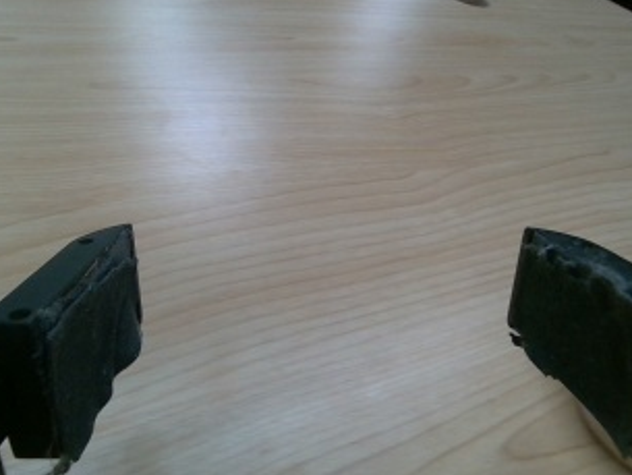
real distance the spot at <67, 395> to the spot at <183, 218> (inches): 4.7
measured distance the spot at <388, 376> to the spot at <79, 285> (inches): 4.4
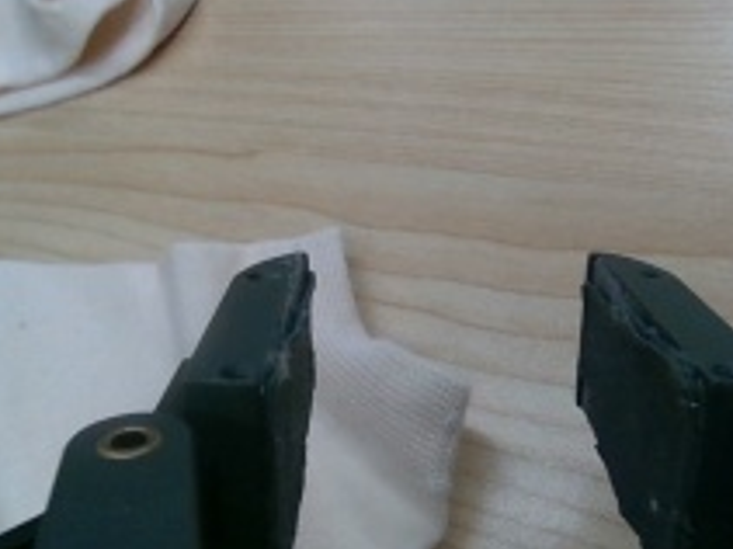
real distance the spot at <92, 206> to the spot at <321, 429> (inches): 4.2
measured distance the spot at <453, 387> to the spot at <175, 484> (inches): 3.1
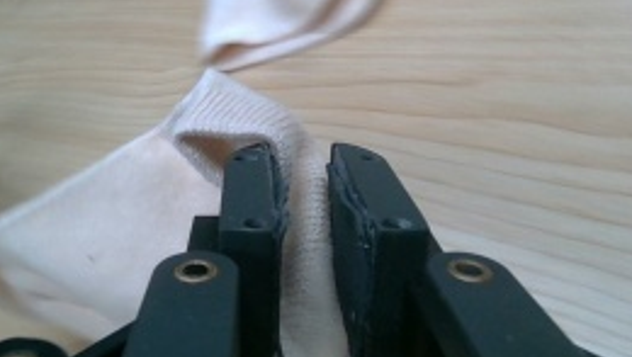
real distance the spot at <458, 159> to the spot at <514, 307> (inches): 4.6
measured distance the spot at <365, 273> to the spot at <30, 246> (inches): 3.5
